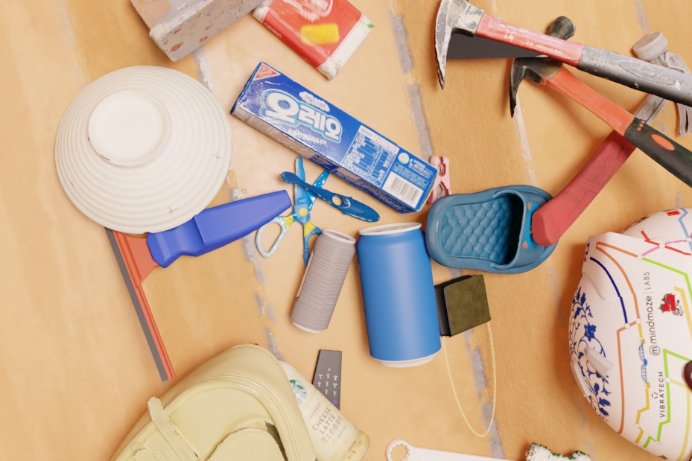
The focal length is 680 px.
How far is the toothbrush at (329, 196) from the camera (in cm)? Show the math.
Opposite edges: (280, 177), (379, 218)
Real span across the line of sight: about 11.8 cm
Apparent span = sqrt((379 - 280)^2 + (218 - 177)^2) = 107 px
Depth = focal length * real span / apparent span = 680 * 11.8 / 107 = 75.0 cm
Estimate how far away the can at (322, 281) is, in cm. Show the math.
Opposite edges: (340, 232), (304, 330)
Real span across the line of sight: about 11.3 cm
Apparent span = sqrt((340 - 304)^2 + (330 - 232)^2) = 104 px
Depth = focal length * real span / apparent span = 680 * 11.3 / 104 = 73.9 cm
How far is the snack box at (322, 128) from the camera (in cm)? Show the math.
Opposite edges: (243, 86), (427, 197)
Real span across the line of sight: about 23.0 cm
Apparent span = sqrt((427 - 243)^2 + (197 - 86)^2) = 215 px
Depth = focal length * real span / apparent span = 680 * 23.0 / 215 = 72.7 cm
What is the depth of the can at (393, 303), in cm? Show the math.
Opposite edges: (389, 224), (408, 367)
Real span across the line of sight: about 15.7 cm
Apparent span = sqrt((408 - 389)^2 + (367 - 224)^2) = 144 px
Depth = focal length * real span / apparent span = 680 * 15.7 / 144 = 74.1 cm
